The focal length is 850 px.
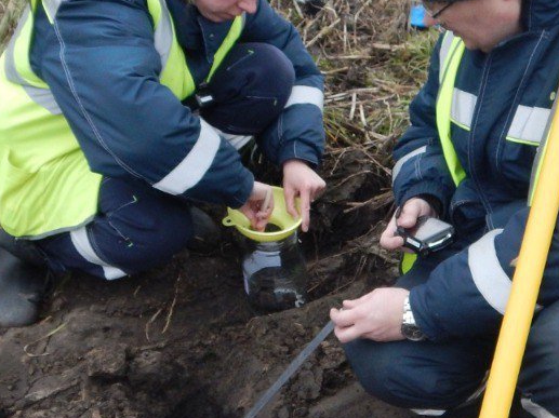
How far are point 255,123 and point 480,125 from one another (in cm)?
128

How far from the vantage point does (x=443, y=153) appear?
95.7 inches

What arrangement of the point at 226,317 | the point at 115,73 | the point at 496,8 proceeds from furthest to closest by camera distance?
the point at 226,317, the point at 115,73, the point at 496,8

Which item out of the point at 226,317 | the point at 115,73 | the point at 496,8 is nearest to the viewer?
the point at 496,8

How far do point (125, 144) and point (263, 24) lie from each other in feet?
2.87

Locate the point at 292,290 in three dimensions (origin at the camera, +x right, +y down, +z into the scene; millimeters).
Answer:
(47, 284, 2955)

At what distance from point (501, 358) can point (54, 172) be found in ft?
5.43

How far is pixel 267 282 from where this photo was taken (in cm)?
296

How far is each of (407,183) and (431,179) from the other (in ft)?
0.25

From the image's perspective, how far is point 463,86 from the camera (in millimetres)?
2127

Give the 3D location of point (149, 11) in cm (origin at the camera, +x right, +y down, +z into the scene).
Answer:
(-39, -59, 258)

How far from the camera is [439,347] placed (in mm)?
2175

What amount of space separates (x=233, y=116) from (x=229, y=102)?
0.06 meters

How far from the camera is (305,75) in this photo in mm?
3283

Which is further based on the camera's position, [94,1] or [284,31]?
[284,31]

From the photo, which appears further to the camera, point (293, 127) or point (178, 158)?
point (293, 127)

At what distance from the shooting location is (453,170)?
7.72 feet

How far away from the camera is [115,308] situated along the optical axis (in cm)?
299

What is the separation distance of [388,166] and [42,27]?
1.38m

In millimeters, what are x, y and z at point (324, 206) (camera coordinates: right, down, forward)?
(180, -7, 3316)

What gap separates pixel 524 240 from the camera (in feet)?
5.93

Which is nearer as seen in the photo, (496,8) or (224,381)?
(496,8)

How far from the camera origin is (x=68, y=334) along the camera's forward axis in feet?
9.30
